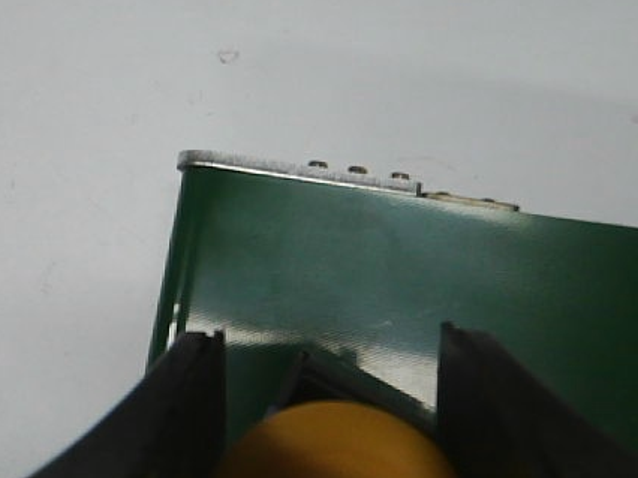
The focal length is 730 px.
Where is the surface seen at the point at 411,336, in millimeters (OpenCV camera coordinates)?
(29, 31, 231)

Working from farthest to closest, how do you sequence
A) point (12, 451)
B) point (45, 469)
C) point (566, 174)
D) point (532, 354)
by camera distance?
point (566, 174)
point (12, 451)
point (532, 354)
point (45, 469)

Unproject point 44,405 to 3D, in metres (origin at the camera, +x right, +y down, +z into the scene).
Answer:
(-0.106, 0.064, 0.289)

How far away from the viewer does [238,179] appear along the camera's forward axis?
23.6cm

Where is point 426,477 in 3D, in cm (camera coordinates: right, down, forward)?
(1.5, 3.4, 10.6)

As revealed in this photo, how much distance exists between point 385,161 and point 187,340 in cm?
20.2

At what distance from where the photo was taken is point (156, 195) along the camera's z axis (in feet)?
0.995

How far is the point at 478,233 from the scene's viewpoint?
23.7 centimetres

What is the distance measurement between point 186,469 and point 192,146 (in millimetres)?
222

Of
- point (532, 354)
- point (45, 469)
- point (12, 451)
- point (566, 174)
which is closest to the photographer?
point (45, 469)

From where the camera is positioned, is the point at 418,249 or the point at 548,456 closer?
the point at 548,456

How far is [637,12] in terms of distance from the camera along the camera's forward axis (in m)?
0.326

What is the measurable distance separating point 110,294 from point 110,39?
0.360ft

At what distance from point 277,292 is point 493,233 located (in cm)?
7.2

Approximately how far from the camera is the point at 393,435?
11.1 cm

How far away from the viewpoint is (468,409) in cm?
11.2

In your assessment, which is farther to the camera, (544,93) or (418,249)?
(544,93)

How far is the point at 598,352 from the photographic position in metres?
0.233

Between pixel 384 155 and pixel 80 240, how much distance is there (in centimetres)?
13.0

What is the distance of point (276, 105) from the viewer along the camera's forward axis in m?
0.313

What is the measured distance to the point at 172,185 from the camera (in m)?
0.305

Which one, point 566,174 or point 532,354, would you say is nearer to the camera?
point 532,354

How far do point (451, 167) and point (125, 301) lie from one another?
0.145 meters
